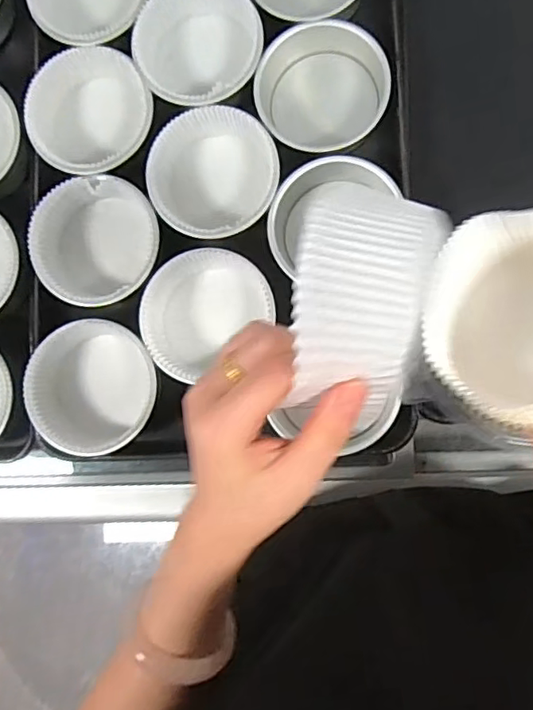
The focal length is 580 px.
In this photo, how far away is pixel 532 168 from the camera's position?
24.08 inches

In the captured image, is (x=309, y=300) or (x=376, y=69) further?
(x=376, y=69)

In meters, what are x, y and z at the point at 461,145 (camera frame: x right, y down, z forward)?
(0.214, -0.232, 0.624)

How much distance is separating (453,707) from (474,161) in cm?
54.6

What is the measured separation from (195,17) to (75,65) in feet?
0.47

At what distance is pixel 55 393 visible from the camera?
63.6cm

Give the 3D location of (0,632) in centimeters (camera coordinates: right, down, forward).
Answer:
(-64.4, 67.4, 149.2)

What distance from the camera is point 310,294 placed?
240 millimetres

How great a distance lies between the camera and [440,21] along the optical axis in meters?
0.61

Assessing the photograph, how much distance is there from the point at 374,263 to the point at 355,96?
443 millimetres

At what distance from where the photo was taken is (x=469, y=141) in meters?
0.62

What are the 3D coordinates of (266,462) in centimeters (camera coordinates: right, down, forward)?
(0.0, 4.7, 25.9)

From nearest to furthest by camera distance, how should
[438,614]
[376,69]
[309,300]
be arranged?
[309,300] < [438,614] < [376,69]

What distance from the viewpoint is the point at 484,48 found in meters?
0.61

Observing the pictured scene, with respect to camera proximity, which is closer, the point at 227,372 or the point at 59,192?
the point at 227,372

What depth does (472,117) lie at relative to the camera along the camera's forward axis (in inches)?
24.36

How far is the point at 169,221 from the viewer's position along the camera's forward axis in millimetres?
607

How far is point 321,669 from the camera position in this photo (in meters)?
0.27

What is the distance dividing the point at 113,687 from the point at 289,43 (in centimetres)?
61.0

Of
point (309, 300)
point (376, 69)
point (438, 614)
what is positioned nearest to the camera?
point (309, 300)

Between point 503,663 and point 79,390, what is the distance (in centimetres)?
49.8

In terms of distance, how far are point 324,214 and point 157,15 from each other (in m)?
0.50

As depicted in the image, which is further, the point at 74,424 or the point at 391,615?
the point at 74,424
